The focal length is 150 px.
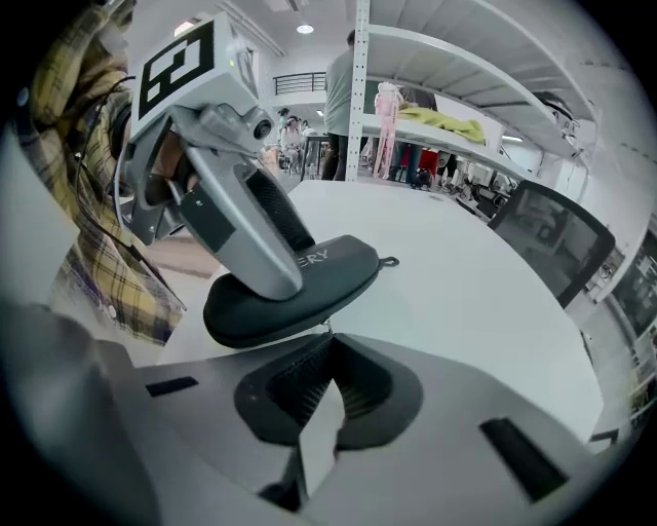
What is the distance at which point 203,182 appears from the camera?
0.222 ft

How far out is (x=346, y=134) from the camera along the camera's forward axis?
1.091 metres

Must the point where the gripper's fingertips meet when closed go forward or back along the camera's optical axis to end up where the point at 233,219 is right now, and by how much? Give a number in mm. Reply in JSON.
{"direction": "back", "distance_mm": 27}

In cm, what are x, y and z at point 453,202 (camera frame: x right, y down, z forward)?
(46.4, -20.9, 48.7)

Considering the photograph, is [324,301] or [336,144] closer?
[324,301]

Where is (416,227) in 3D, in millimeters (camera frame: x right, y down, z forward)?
(180, -64, 306)

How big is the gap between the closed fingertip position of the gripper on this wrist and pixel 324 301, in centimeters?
2.1

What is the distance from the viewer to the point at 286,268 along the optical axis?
98mm

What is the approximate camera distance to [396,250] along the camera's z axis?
0.240 m

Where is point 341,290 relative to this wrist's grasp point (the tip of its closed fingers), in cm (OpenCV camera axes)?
(1.4, -2.8, 1.1)

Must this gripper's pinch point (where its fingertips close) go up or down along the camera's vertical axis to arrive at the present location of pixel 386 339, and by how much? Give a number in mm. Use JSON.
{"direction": "down", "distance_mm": 24}

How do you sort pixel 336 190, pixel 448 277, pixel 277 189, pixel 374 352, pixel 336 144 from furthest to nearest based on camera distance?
1. pixel 336 144
2. pixel 336 190
3. pixel 448 277
4. pixel 277 189
5. pixel 374 352

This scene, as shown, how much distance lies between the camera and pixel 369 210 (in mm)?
364

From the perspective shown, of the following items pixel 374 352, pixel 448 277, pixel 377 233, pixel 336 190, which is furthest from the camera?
pixel 336 190

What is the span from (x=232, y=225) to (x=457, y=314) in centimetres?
23.3

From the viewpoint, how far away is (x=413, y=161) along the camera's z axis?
167.2cm

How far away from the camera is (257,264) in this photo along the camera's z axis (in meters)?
0.092

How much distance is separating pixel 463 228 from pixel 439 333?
327mm

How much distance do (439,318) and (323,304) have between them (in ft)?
0.440

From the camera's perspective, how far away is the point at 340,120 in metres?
1.038

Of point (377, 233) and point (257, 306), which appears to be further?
point (377, 233)

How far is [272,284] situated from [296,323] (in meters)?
0.034

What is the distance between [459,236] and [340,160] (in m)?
1.361

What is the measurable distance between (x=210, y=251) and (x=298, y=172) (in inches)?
144.51

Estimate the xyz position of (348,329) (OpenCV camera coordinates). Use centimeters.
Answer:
(1.5, 6.9, 14.0)

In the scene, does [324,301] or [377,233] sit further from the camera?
[377,233]

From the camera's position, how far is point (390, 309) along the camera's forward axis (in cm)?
15.7
